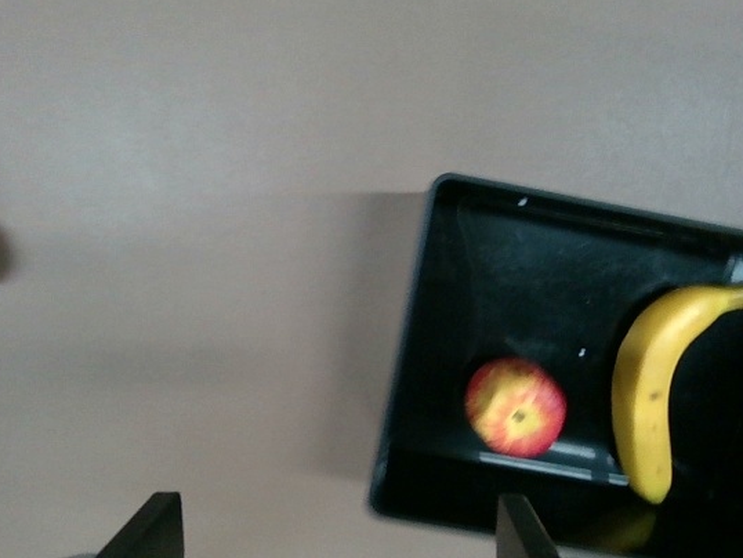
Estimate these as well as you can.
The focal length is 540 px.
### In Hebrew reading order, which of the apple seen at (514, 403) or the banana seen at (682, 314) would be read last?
The apple.

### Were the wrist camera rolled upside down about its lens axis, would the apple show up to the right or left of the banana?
Right.

